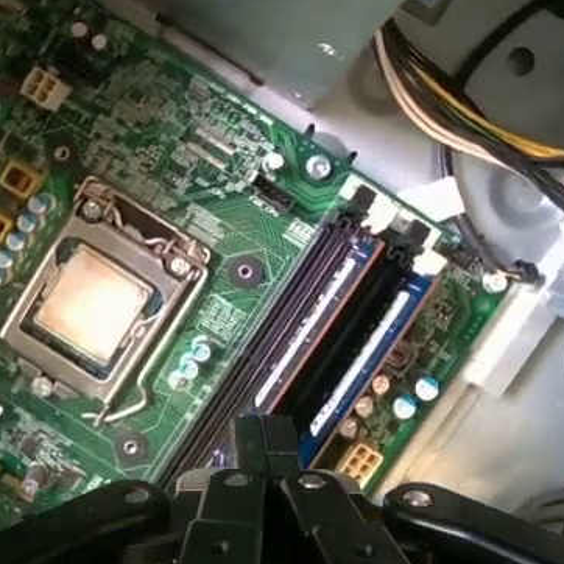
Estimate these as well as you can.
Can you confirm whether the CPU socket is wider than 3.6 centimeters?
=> yes
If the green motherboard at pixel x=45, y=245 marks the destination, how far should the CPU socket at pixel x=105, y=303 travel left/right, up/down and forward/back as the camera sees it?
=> 2.0 centimeters to the left / 2.0 centimeters up / 0.1 centimeters forward
